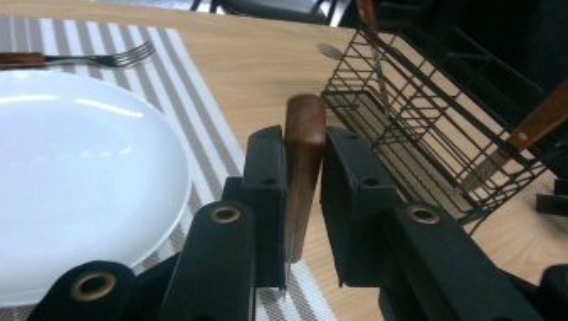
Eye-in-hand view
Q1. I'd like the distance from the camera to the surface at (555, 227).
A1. Roughly 46.1 cm.

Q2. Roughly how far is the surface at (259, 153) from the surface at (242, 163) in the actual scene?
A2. Roughly 25.2 cm.

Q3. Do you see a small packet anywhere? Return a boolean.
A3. False

